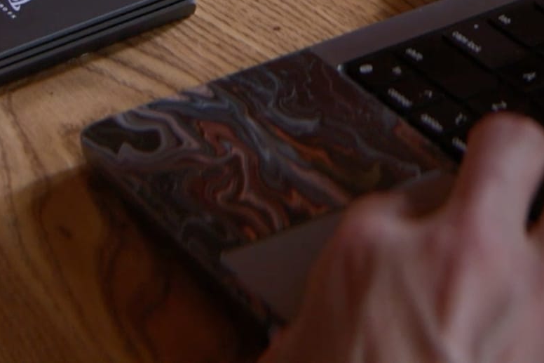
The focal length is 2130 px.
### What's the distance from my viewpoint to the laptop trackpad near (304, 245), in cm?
63.3 centimetres, roughly.

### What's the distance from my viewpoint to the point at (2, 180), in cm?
67.5 centimetres, roughly.

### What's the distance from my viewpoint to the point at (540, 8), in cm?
73.0 centimetres, roughly.

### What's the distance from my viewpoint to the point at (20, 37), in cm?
71.2 centimetres, roughly.

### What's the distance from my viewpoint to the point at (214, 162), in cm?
66.5 centimetres, roughly.

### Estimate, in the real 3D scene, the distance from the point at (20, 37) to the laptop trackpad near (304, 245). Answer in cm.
approx 14.3 centimetres

